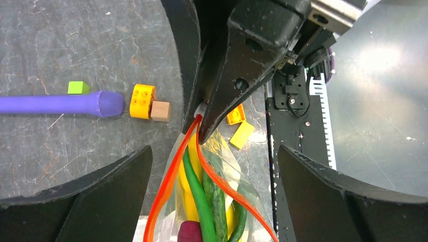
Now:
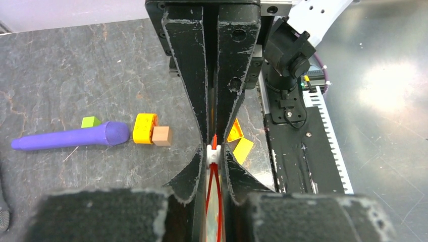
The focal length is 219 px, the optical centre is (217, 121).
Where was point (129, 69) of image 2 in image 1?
[121, 26]
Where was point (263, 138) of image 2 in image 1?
[263, 123]
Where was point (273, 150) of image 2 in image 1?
[272, 135]
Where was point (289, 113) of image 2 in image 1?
[292, 100]
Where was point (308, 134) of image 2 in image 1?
[307, 123]
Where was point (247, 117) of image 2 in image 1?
[250, 99]
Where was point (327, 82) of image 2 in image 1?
[333, 71]
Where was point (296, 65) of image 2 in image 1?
[314, 58]
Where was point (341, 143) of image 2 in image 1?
[335, 135]
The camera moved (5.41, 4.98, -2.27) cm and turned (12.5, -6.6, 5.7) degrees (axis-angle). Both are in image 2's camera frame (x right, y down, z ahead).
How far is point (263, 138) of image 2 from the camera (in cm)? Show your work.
Match in image 1: (263, 123)
Lens distortion: small
With the camera's turn undone = (263, 123) rotated by (-12.5, 6.6, -5.7) degrees = (294, 166)
Shift in x = 294 - 263 = 31 px
Pixels from centre = 294 - 217 = 77 px
Depth = (focal length * move right - pixels from centre * move ahead) / shift = (219 * 5.41 - 77 * (-2.27)) / 31 = (1184.79 - (-174.79)) / 31 = 1359.58 / 31 = 43.9 cm
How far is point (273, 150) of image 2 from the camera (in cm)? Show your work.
Match in image 1: (272, 135)
Lens distortion: small
With the camera's turn undone = (272, 135) rotated by (-12.5, 6.6, -5.7) degrees = (306, 179)
Shift in x = 306 - 273 = 33 px
Pixels from centre = 306 - 217 = 89 px
Depth = (focal length * move right - pixels from centre * move ahead) / shift = (219 * 5.41 - 89 * (-2.27)) / 33 = (1184.79 - (-202.03)) / 33 = 1386.82 / 33 = 42.0 cm
